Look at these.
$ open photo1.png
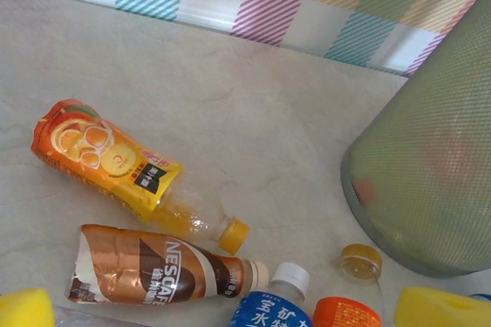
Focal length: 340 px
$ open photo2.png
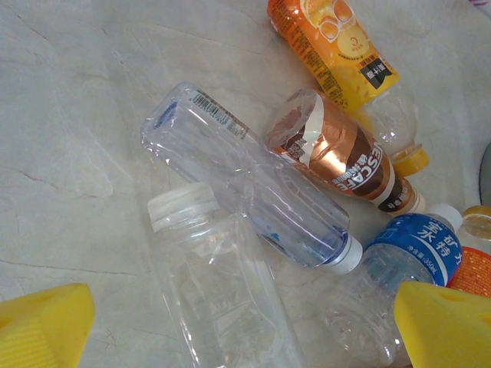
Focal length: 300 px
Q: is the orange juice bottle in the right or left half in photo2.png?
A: right
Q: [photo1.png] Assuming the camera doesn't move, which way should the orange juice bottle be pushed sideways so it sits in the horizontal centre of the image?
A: right
